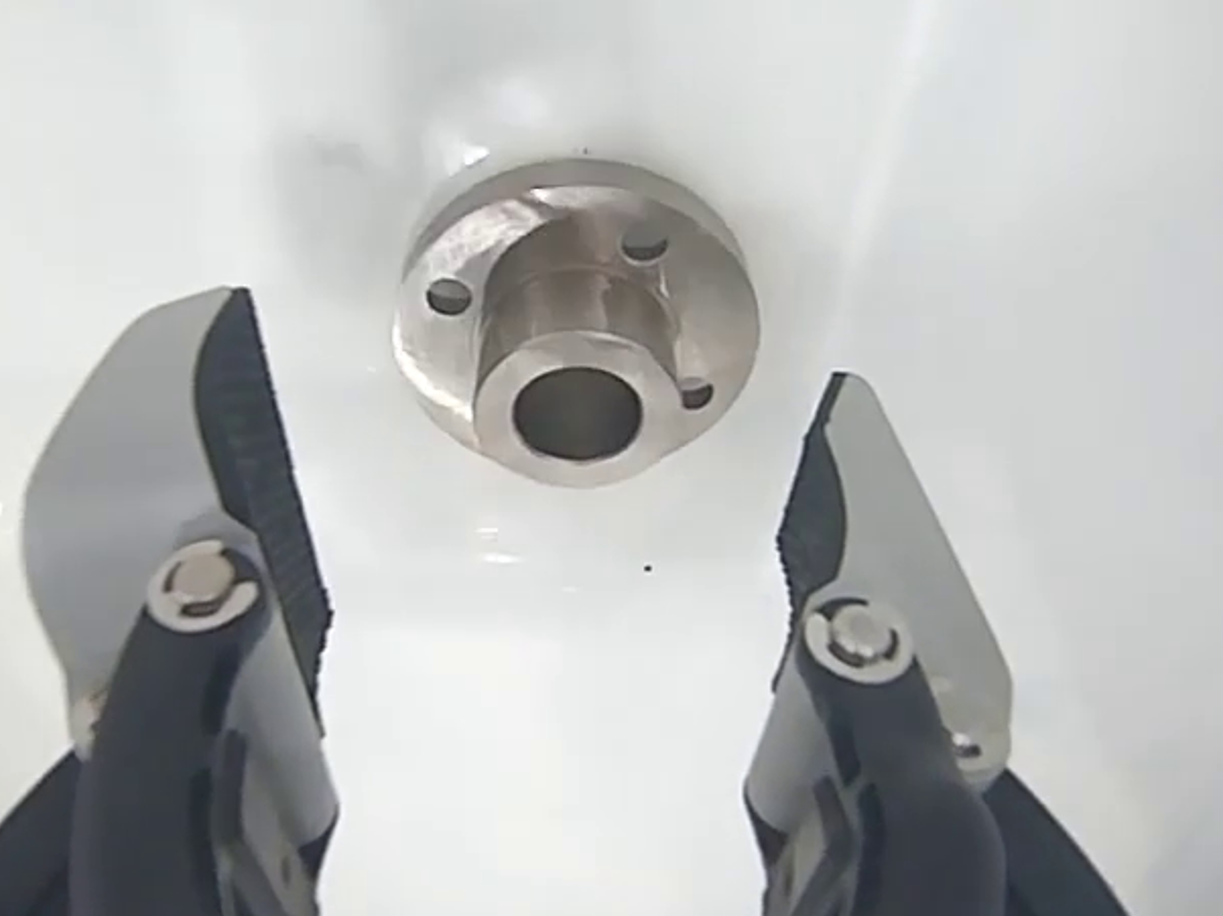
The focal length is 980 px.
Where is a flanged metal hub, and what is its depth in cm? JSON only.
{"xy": [575, 325], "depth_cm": 13.3}
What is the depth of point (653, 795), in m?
0.268
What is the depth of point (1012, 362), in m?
0.163
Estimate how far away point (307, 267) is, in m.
0.154
